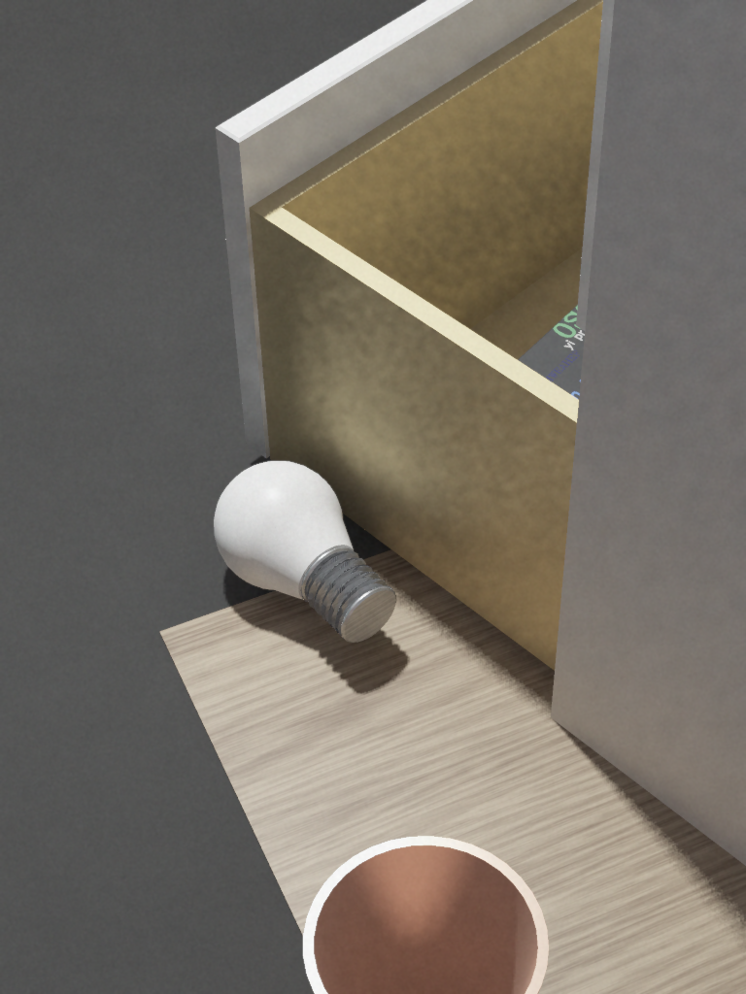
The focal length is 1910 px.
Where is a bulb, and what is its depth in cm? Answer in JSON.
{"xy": [300, 546], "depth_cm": 69.2}
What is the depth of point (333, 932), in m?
0.554
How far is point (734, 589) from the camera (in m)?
0.561
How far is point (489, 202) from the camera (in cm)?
76.5
